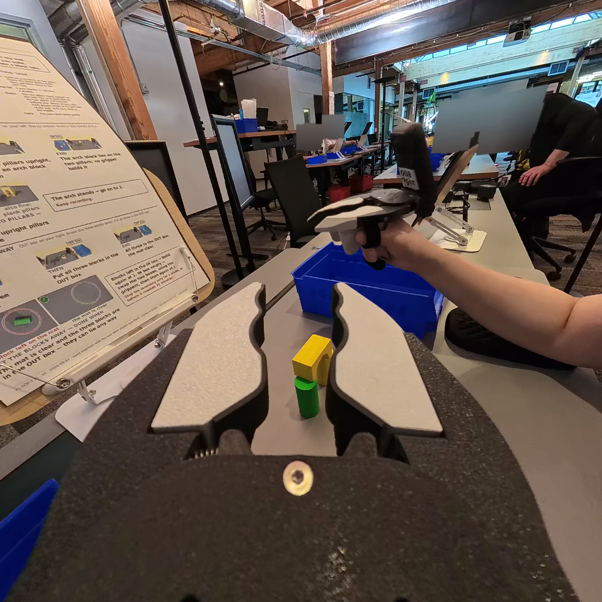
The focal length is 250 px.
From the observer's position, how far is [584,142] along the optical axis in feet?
4.955

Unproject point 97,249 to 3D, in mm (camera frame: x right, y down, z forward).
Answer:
(-272, -68, 336)

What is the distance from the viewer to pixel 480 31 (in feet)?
15.967

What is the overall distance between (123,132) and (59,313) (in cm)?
486.1

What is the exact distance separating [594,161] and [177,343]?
2.411 metres

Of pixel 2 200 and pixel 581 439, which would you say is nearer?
pixel 2 200

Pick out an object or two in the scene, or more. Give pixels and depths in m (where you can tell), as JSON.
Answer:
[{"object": "blue bin", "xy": [368, 286]}, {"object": "yellow arch block", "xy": [309, 356], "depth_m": 0.343}, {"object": "upright green cylinder pillar", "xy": [307, 399], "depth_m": 0.346}, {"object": "grey mat", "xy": [488, 423], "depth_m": 0.064}]

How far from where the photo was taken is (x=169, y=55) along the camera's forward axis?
168.62 inches

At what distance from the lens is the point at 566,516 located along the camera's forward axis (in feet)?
0.816

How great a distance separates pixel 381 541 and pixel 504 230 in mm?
1246

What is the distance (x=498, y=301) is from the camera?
38.5 cm

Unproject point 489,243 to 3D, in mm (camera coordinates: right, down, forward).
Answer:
(663, -202, 888)

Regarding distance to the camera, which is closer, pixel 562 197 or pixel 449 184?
pixel 449 184

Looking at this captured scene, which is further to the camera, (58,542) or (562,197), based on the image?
(562,197)

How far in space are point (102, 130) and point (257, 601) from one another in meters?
0.533

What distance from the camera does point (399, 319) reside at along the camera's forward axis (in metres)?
0.475

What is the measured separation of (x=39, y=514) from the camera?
0.223 meters

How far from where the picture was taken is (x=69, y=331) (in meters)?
0.301
